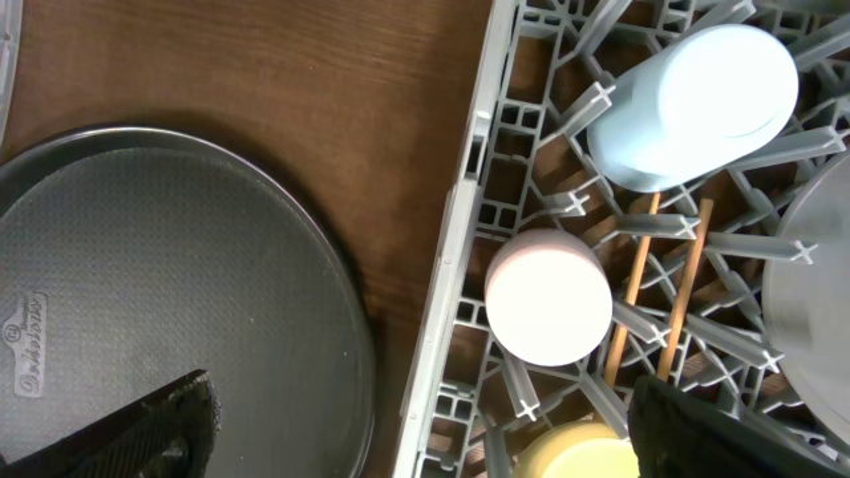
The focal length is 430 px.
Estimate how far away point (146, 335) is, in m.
0.331
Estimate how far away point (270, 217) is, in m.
0.317
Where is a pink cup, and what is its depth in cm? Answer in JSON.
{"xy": [547, 298], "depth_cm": 19.9}
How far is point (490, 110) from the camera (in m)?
0.204
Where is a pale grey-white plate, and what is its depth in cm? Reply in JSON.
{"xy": [821, 306], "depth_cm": 22.5}
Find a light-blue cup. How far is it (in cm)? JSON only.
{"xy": [691, 106], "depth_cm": 18.7}
